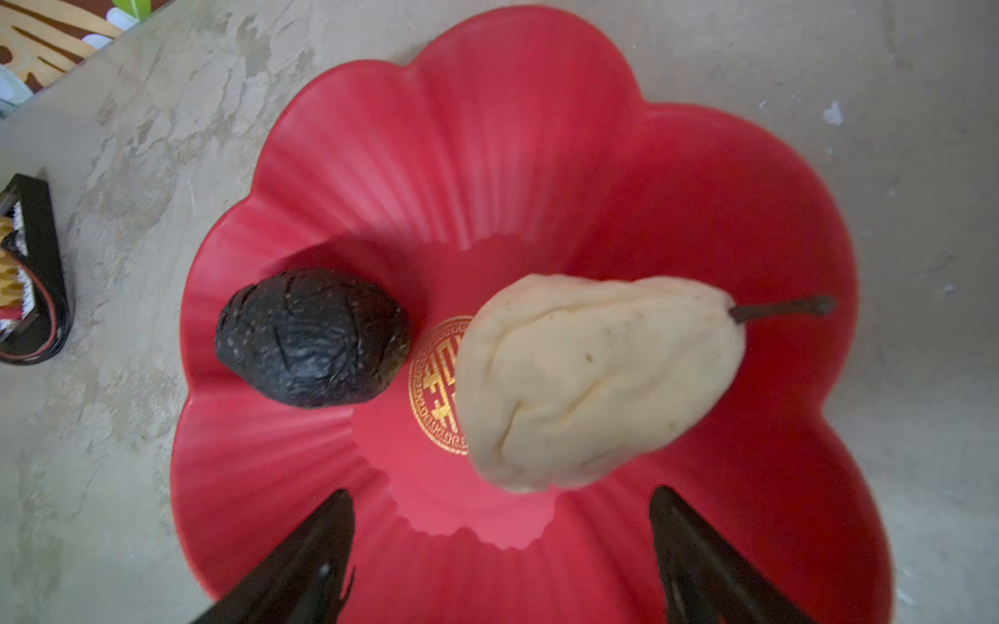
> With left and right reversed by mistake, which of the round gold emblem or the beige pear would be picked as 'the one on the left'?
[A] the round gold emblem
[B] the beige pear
B
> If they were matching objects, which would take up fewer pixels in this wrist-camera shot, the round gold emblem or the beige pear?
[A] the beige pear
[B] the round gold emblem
B
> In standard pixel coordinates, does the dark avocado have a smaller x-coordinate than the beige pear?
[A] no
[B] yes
B
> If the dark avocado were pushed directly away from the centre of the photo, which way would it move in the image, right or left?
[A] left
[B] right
A
